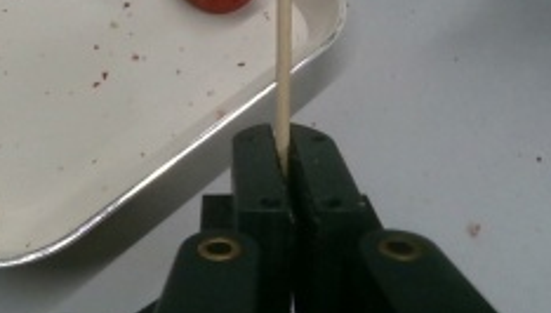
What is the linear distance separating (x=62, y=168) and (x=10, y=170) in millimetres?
14

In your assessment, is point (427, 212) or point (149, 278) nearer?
point (149, 278)

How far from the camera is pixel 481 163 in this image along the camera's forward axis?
173 mm

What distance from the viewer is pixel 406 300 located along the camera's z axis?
6.2 centimetres

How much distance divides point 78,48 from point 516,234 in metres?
0.15

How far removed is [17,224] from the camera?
0.13 meters

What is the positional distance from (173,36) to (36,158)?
0.06 metres

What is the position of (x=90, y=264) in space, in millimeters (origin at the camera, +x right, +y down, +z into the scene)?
(-49, 29, 132)

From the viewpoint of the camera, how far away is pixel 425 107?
0.18 metres

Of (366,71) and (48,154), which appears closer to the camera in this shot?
(48,154)

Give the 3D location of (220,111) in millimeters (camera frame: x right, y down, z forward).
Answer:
(-18, -14, 160)

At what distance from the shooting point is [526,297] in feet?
0.50

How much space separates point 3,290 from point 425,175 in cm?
12.6

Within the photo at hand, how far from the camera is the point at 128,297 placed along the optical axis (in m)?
0.13

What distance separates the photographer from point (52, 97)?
0.15 m

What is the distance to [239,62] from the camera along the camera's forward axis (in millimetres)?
171

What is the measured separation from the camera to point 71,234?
0.12 m

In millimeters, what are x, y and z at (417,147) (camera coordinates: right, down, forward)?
(46, -3, 172)

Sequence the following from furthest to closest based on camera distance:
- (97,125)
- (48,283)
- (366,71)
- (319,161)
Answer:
1. (366,71)
2. (97,125)
3. (48,283)
4. (319,161)

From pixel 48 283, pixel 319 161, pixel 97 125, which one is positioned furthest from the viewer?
pixel 97 125

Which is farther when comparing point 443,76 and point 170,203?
point 443,76

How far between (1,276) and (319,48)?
112 millimetres

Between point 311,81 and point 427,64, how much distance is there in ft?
0.15
